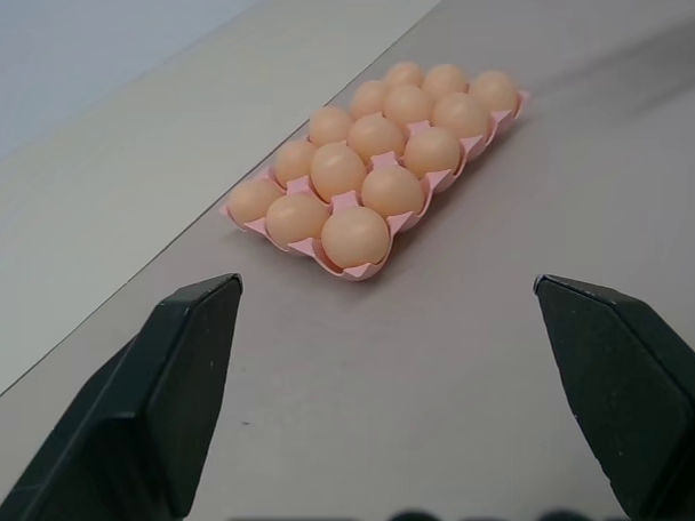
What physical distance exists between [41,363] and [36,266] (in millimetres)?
123

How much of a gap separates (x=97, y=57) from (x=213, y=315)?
705 mm

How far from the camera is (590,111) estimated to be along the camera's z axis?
36.3 centimetres

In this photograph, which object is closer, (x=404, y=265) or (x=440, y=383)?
(x=440, y=383)

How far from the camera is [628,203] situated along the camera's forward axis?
28.2 centimetres

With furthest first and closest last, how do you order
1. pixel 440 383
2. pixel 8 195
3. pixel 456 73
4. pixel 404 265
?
pixel 8 195 → pixel 456 73 → pixel 404 265 → pixel 440 383

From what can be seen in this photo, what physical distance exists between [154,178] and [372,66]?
27.2 centimetres

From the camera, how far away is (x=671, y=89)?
1.175ft

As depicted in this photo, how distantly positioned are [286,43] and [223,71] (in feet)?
0.322

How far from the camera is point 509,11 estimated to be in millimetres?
551

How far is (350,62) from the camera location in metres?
0.543

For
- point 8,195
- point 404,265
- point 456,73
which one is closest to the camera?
point 404,265

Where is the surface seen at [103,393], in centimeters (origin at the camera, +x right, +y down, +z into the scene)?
(-3.4, 1.9, 6.2)

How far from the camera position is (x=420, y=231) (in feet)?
1.015

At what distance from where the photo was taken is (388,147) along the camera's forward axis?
324 mm

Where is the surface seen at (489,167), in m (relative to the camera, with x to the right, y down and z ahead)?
(0.108, -0.071, 0.343)

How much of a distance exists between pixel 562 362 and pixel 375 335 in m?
0.167

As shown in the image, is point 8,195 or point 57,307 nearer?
point 57,307

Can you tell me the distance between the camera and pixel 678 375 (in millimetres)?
63

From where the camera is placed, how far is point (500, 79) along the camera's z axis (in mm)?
350

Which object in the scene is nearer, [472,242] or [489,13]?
[472,242]

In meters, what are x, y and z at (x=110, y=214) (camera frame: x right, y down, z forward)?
(-0.219, -0.043, 0.413)

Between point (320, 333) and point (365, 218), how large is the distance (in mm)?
73
